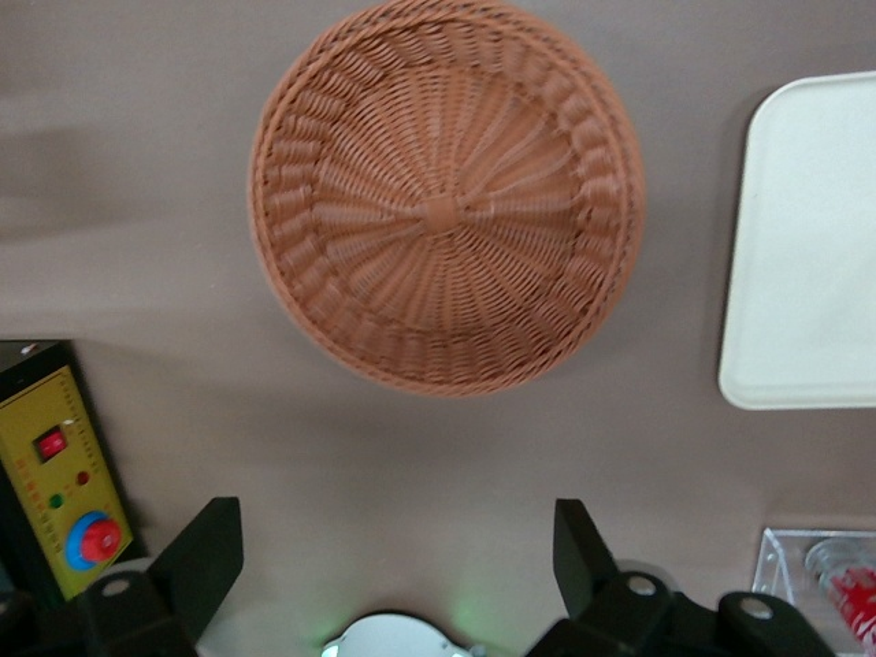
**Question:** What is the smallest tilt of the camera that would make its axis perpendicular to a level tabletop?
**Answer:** 23 degrees.

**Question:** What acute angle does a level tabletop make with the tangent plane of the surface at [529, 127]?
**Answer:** 1 degree.

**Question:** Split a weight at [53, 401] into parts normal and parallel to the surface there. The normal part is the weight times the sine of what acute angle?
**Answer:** 2 degrees.

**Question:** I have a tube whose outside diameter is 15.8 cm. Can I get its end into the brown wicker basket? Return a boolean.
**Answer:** True

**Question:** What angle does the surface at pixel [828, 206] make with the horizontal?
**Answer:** 1 degree.

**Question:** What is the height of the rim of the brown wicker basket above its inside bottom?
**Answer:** 4.5 cm.

